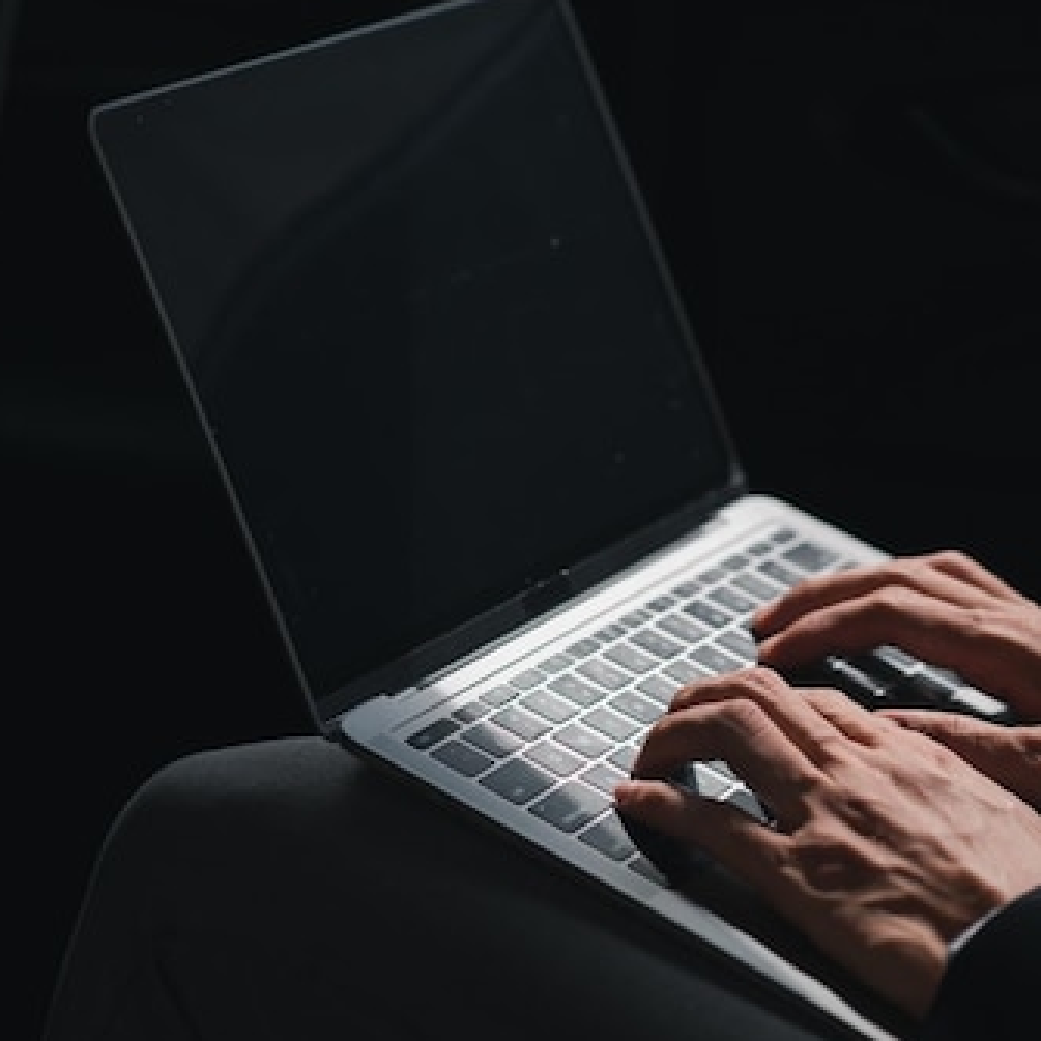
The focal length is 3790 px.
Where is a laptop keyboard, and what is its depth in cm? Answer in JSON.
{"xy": [632, 685], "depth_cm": 121.3}
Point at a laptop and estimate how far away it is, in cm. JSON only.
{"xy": [473, 433], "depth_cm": 124.5}
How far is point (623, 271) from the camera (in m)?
1.346
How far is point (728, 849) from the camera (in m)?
1.073
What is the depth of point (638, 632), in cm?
125.3
